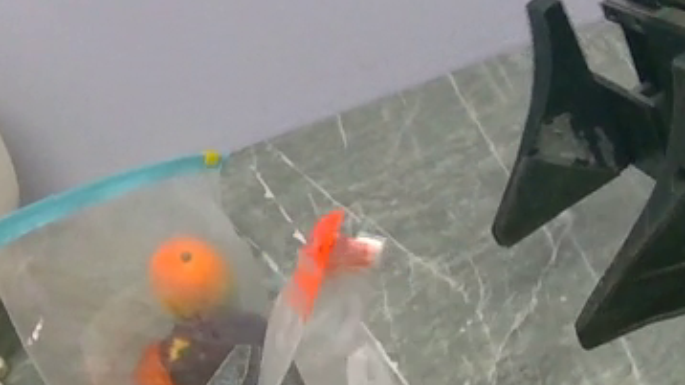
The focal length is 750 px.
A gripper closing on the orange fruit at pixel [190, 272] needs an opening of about 5cm.
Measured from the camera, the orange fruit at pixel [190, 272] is 51cm away.
